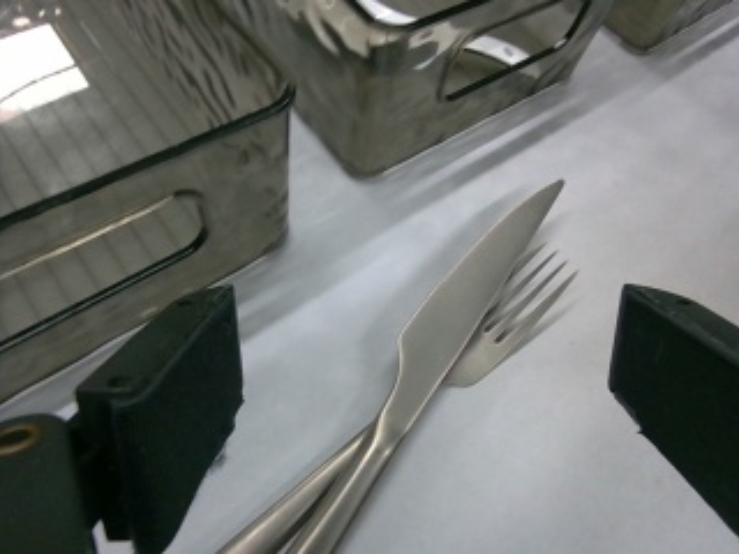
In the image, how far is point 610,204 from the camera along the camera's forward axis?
23.1 cm

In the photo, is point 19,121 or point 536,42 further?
point 536,42

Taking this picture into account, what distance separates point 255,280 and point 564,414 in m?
0.126

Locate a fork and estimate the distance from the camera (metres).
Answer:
(516, 317), 0.198 metres

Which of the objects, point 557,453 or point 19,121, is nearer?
point 557,453

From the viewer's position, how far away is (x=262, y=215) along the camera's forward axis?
0.171m

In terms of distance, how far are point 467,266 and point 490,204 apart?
5.3 cm

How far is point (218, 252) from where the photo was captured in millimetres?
171

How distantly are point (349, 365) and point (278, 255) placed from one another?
0.053 meters

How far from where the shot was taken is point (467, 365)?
185mm

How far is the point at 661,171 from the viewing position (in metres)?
0.246

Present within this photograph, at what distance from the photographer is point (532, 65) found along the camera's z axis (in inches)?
8.96

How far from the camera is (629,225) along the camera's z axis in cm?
22.7

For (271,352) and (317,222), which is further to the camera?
(317,222)

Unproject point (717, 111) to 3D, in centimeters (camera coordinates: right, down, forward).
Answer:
(19.6, -9.3, 27.3)

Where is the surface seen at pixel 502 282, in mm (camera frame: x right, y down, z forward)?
(49, 2, 184)

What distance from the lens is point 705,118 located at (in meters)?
0.269

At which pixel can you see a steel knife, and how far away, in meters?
(465, 294), 0.179 meters

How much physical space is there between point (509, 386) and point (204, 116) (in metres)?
0.165
